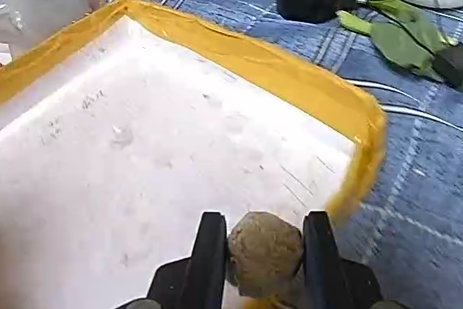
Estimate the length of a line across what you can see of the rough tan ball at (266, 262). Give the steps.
Physical size: about 2.2 cm
Endpoints: (266, 212), (266, 298)
Apparent size = 298 - 212 = 86 px
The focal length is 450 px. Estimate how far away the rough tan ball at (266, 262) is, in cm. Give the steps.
Depth = focal length * physical size / apparent size = 450 * 2.2 / 86 = 11.5 cm
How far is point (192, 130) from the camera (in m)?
0.265
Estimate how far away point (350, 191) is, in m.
0.191
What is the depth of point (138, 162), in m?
0.250
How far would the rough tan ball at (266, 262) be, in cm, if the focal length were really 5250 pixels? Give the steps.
Depth = focal length * physical size / apparent size = 5250 * 2.2 / 86 = 134.3 cm
